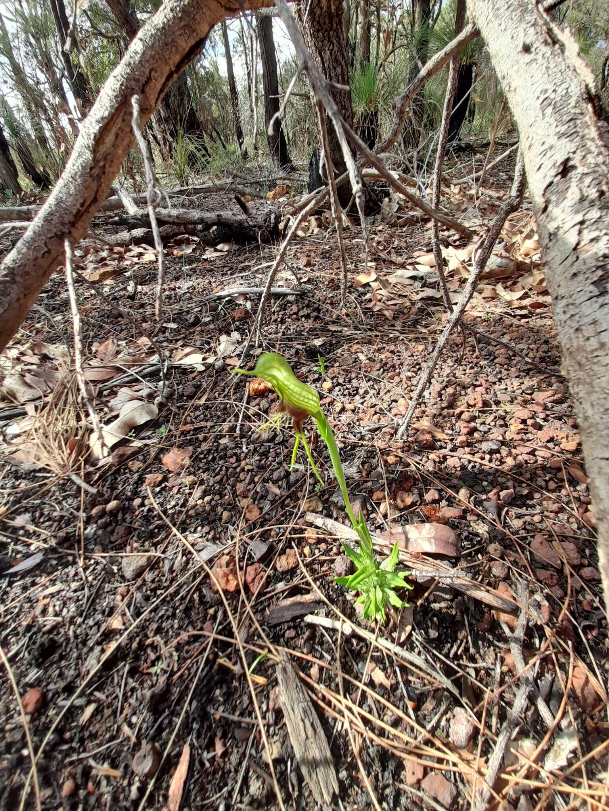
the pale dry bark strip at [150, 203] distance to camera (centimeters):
42.6
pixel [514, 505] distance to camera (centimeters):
52.6
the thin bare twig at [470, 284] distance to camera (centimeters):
53.3
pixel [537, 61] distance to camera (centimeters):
38.8
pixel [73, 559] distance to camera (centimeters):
52.2
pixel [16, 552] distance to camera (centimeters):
53.2
